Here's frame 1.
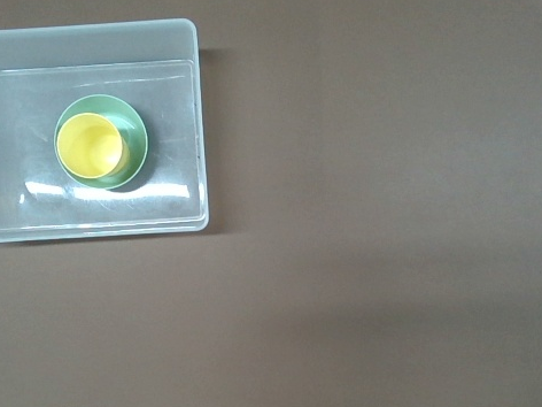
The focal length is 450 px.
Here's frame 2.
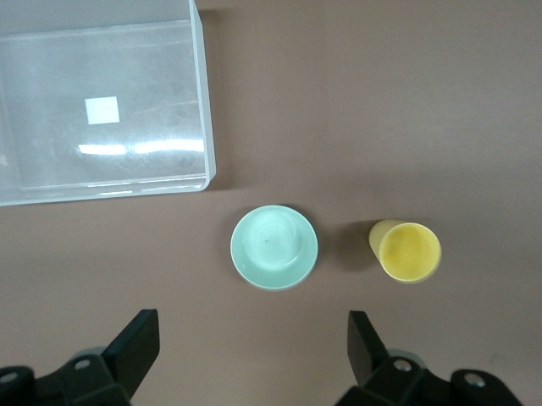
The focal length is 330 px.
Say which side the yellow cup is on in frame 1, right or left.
left
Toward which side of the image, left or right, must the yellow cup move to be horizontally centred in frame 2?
left
